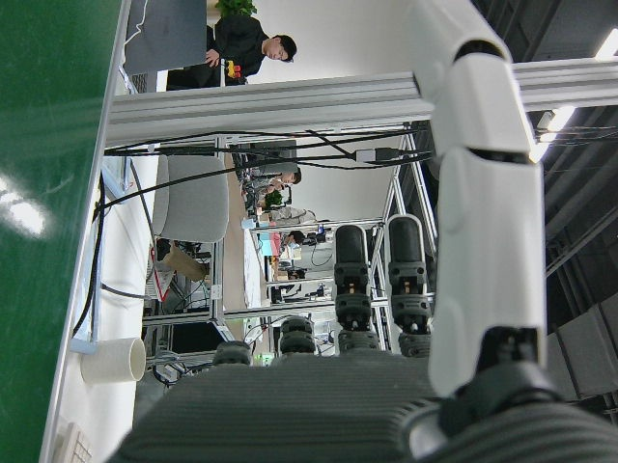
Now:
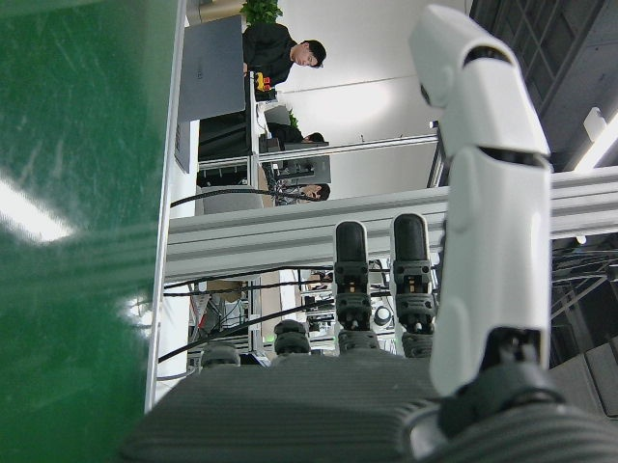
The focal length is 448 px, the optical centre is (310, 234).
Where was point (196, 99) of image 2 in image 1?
[162, 52]
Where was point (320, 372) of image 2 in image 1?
on the gripper
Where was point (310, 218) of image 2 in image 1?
[240, 97]
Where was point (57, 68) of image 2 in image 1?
out of view
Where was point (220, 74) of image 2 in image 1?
[185, 32]
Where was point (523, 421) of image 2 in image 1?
on the gripper
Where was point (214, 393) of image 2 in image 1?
on the gripper
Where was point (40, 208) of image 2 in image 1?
out of view
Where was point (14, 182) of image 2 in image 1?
out of view
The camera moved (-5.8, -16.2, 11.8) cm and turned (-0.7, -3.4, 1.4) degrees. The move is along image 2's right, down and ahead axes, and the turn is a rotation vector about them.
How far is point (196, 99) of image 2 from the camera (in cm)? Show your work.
In image 1: (162, 52)
Lens distortion: small
Without the rotation = (162, 52) rotated by (0.7, 3.4, -1.4) degrees = (186, 52)
Parallax in y = 52 - 99 = -47 px
Pixels from centre = 52 - 234 = -182 px
Depth = (focal length × move down - pixels from centre × move ahead) / parallax = (448 × (-16.2) - (-182) × 11.8) / (-47) = (-7257.6 - (-2147.6)) / (-47) = -5110 / (-47) = 108.7 cm
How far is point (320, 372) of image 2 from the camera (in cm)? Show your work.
In image 1: it moves with the camera, so can't triangulate
Estimated depth ≈ 11.3 cm
